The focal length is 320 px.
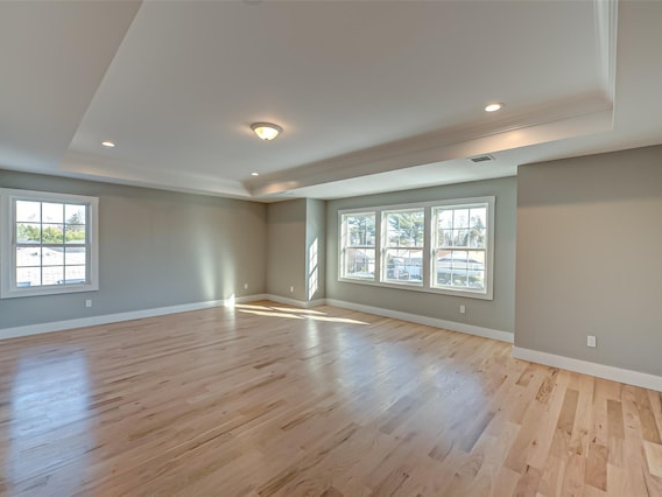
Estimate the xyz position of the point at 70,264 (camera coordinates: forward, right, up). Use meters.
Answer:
(5.23, -4.16, -0.25)

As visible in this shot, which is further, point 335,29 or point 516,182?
point 516,182

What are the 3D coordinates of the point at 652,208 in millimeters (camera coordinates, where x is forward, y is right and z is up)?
(2996, 3168, 398)

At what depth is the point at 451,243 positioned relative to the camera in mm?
5195

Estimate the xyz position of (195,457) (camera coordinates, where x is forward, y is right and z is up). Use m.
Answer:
(2.10, -0.88, -1.36)

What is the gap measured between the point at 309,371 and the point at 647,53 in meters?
3.58

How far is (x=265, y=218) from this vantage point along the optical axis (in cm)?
784

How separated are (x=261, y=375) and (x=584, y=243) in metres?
3.79

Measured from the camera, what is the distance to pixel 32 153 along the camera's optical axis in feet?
12.4

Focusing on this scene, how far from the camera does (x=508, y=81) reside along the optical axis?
2358mm

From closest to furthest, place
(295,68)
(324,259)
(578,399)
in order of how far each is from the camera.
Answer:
(295,68), (578,399), (324,259)

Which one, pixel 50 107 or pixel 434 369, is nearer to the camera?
pixel 50 107

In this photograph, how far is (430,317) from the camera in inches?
211

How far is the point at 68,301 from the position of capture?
5.19 m

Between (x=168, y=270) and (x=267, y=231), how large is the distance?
239 cm

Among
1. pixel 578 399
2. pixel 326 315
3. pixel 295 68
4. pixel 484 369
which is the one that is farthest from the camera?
pixel 326 315

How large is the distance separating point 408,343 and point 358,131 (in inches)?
115

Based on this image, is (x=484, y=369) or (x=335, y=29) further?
(x=484, y=369)

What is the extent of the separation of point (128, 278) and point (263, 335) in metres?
2.85

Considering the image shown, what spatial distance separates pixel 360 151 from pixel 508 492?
12.1ft

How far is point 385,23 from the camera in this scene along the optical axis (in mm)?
1786

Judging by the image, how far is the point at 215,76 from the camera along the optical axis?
2414mm

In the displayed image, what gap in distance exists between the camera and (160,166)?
521 cm
